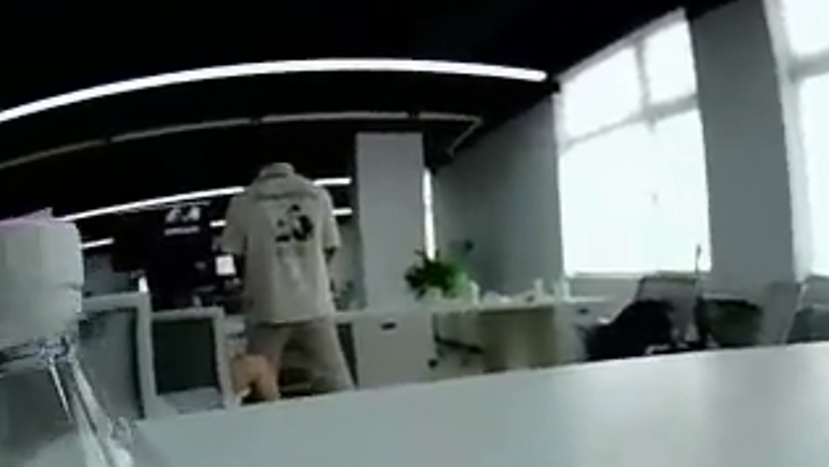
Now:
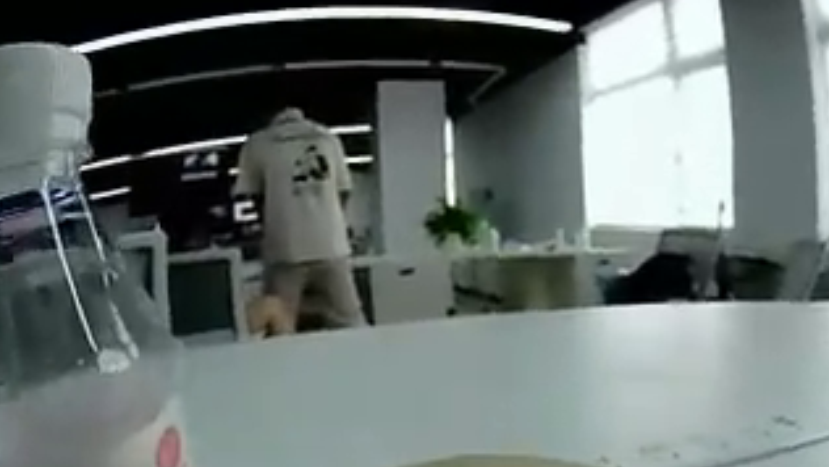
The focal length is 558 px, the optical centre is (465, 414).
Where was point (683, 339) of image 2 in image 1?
[663, 393]
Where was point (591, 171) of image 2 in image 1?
[568, 220]
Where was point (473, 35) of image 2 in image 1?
[449, 86]
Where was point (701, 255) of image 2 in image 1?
[679, 301]
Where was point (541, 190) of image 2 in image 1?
[520, 239]
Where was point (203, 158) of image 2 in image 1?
[185, 213]
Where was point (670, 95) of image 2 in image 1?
[644, 140]
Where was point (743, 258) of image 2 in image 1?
[721, 301]
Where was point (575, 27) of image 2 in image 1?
[550, 75]
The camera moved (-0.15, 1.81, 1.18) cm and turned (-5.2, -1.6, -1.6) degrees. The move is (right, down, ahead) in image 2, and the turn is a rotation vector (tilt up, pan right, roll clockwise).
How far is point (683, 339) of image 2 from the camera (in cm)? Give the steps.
Match in image 1: (663, 393)
Lens distortion: too large to triangulate
Depth ≈ 65.5 cm
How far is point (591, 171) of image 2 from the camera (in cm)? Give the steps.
Match in image 1: (568, 220)
Lens distortion: too large to triangulate
Depth ≈ 411.8 cm
